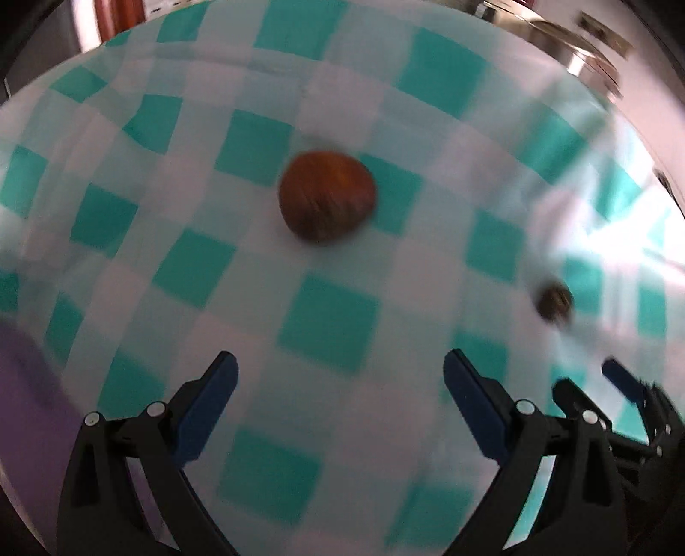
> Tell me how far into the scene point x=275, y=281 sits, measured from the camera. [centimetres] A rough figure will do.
17 centimetres
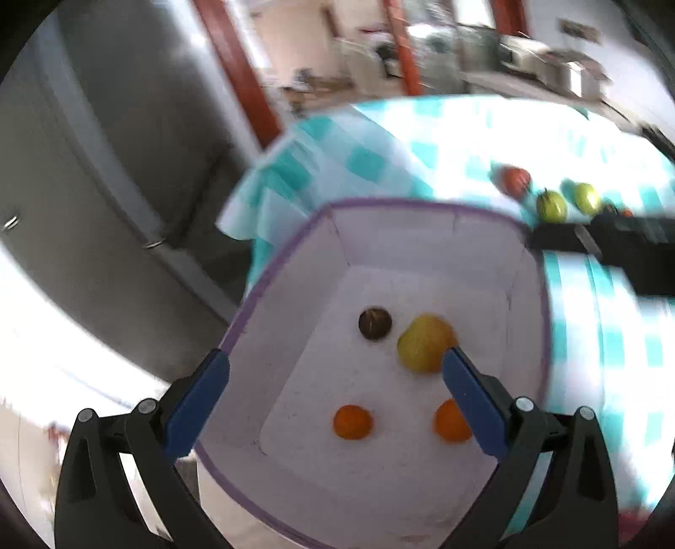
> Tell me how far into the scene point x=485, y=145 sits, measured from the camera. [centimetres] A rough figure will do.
39 centimetres
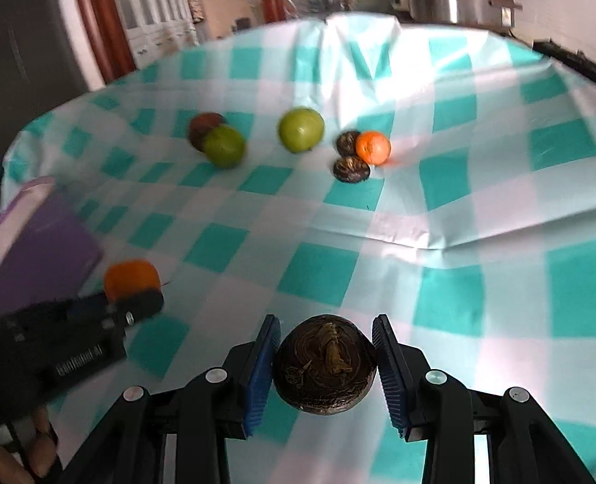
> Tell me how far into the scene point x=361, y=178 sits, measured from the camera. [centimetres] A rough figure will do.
31 centimetres
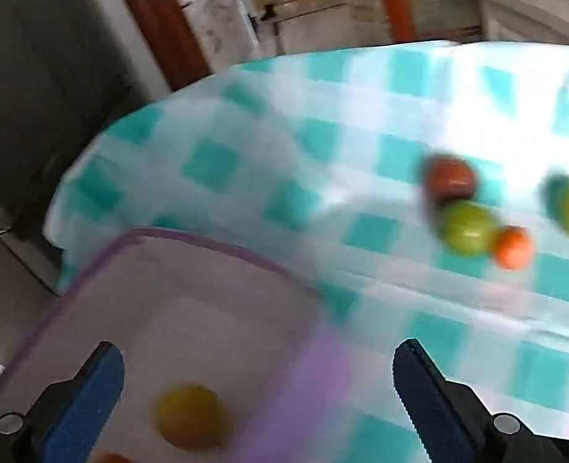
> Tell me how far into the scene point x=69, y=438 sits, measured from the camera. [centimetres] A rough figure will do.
7 centimetres
